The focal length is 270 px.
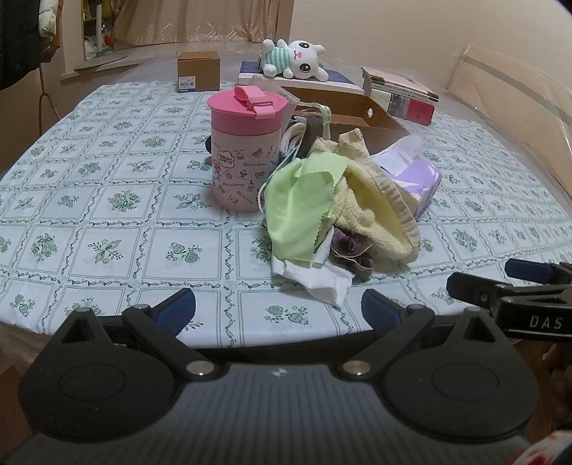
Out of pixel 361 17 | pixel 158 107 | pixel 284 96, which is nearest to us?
pixel 284 96

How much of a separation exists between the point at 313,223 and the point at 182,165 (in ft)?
0.807

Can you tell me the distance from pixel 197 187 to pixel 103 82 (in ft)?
4.946

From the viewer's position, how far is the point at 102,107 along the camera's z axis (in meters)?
0.548

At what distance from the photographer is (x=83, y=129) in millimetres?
456

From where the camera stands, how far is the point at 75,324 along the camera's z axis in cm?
7.1

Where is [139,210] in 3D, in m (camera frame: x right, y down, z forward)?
(-0.177, -0.021, 0.307)

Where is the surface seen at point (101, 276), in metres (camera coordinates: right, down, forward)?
(-0.189, 0.053, 0.235)

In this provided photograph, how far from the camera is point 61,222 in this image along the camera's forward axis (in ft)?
0.888

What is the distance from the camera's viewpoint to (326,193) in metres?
0.256

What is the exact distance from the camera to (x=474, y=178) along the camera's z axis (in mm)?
494

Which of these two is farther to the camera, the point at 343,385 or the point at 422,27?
the point at 422,27

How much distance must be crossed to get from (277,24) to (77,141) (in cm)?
188.2

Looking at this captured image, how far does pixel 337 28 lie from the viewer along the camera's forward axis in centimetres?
119.5

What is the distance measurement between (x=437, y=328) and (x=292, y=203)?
20.7 cm

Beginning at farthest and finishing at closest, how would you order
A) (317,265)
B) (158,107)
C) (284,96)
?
(158,107)
(284,96)
(317,265)

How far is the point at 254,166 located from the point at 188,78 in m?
0.529

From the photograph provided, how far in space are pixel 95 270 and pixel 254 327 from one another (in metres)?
0.183

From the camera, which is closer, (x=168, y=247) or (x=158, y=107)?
(x=168, y=247)

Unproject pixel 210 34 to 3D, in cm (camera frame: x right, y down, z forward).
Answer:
(-55.2, -154.5, 168.9)

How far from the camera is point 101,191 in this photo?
0.322m

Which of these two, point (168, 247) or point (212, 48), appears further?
point (212, 48)

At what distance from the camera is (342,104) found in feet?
1.963
